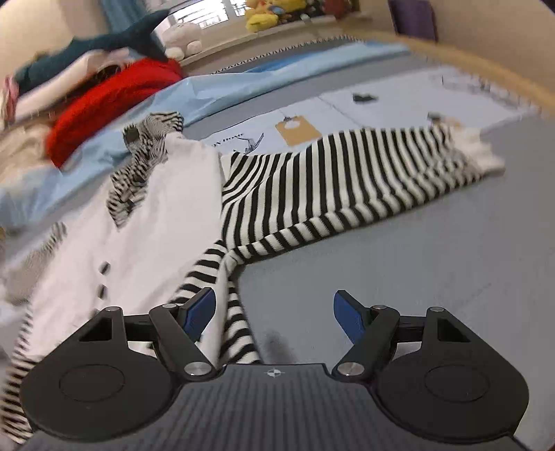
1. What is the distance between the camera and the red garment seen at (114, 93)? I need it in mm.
642 mm
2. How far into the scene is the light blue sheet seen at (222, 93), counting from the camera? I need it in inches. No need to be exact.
26 in
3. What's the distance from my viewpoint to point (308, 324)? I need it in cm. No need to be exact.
22 cm
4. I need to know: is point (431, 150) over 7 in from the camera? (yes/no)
yes
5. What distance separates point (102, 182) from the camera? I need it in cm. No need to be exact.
64 cm
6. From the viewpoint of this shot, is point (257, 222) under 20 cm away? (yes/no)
no
